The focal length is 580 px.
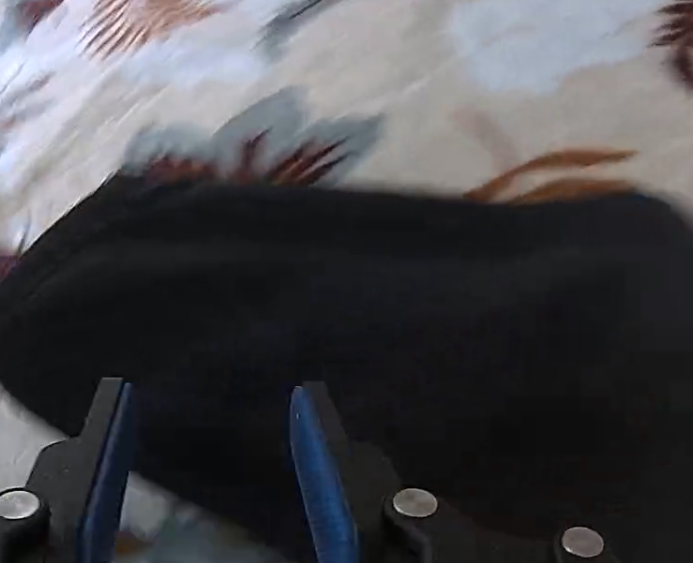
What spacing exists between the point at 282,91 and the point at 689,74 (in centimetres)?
21.1

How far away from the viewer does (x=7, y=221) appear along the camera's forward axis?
1.030ft

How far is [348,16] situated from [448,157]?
0.129 metres

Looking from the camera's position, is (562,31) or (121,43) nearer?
(562,31)

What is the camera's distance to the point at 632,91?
0.743 feet

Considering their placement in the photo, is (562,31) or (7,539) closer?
(7,539)

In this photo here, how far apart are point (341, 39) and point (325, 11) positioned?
1.36 inches

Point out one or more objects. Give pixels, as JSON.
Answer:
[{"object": "dark pants", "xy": [424, 333]}]

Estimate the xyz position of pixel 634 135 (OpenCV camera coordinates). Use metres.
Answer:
(0.125, -0.057, 0.217)

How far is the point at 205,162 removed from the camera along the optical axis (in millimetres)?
291

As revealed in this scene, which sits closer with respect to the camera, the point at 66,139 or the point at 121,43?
the point at 66,139

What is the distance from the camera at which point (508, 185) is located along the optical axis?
228 millimetres

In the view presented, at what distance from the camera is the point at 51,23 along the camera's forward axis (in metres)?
0.456

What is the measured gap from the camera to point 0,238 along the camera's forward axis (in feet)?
1.010

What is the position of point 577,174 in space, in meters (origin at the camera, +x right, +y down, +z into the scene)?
(0.095, -0.041, 0.219)

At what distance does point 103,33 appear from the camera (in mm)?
406

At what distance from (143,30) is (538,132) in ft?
0.994

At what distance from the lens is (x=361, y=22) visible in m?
0.306
